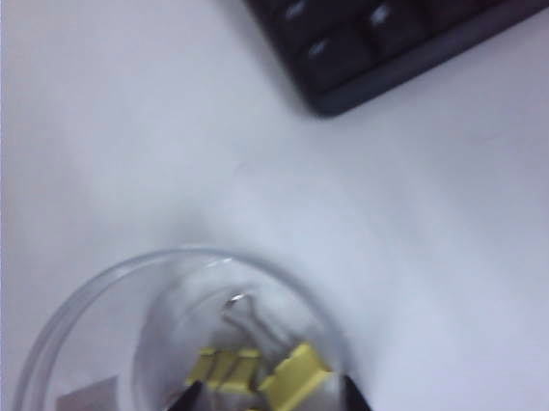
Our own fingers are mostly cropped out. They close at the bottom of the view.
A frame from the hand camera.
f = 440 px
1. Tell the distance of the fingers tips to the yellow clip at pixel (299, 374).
66 mm
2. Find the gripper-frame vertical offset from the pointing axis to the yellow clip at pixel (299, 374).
down: 47 mm
